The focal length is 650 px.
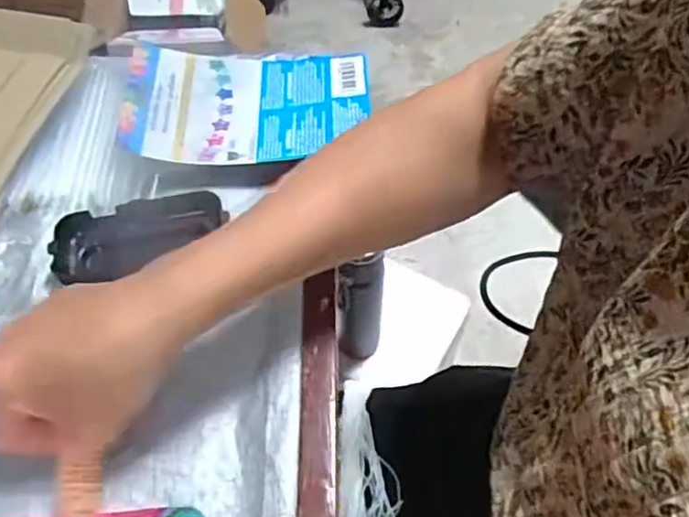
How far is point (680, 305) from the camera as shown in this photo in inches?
9.80

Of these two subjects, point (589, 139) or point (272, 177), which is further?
point (272, 177)

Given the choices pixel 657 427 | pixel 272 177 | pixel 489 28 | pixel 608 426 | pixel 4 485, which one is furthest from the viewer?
pixel 489 28

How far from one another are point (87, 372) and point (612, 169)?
0.27 meters

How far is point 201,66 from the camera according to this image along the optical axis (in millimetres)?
518

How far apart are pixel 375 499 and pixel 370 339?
0.49 meters

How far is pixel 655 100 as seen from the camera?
27.3 centimetres

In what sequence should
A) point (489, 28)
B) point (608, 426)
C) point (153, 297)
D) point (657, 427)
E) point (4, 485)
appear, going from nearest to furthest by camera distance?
point (657, 427), point (608, 426), point (153, 297), point (4, 485), point (489, 28)

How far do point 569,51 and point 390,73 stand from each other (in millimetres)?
1470

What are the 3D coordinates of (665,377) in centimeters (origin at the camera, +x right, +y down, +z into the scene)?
(11.6, 4.3, 24.1)

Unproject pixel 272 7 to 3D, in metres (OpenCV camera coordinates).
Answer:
(-0.196, -0.676, 1.761)

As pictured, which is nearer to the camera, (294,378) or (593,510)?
(593,510)

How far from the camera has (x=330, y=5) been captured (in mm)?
1899

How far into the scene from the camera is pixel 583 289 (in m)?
0.35

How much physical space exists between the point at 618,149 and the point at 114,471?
303 millimetres

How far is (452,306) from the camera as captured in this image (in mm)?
1105

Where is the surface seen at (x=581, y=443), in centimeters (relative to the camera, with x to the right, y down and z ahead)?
(10.2, 8.0, 28.5)

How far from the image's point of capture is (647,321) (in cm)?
26.1

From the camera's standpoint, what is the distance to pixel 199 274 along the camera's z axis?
0.32 meters

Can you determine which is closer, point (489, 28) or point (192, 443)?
point (192, 443)

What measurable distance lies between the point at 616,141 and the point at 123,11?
130.0cm

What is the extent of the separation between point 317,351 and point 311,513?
0.298ft

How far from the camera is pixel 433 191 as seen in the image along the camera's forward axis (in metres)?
0.35
